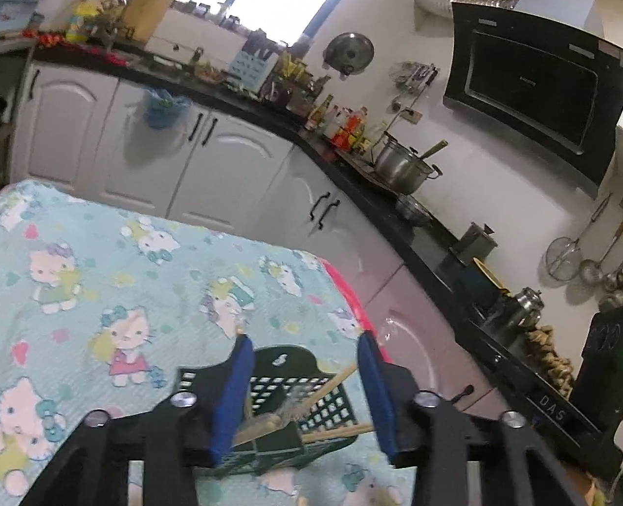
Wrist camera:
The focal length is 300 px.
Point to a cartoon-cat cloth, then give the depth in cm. x=107, y=293, 34 cm
